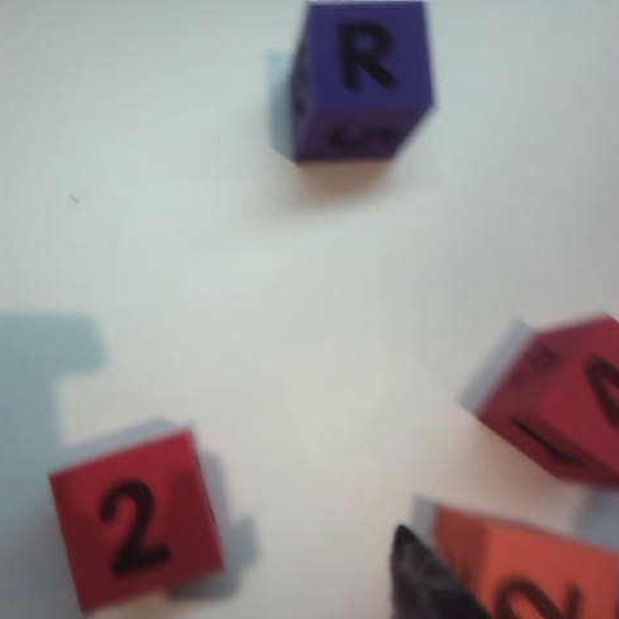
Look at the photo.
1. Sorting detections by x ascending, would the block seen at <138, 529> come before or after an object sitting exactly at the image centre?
before
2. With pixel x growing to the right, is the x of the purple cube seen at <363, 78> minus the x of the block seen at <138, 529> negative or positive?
positive
